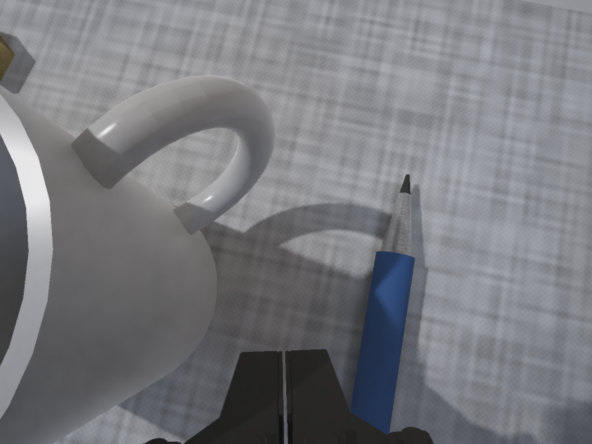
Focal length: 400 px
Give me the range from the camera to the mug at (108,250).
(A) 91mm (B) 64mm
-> B
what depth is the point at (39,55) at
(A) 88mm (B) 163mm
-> B
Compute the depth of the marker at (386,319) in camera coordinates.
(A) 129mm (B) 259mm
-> A
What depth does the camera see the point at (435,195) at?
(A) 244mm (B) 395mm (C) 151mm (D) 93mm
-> C
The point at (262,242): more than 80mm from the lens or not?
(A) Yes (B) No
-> A
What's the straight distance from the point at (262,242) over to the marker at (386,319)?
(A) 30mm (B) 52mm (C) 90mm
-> B
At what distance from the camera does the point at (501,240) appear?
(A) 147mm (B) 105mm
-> A
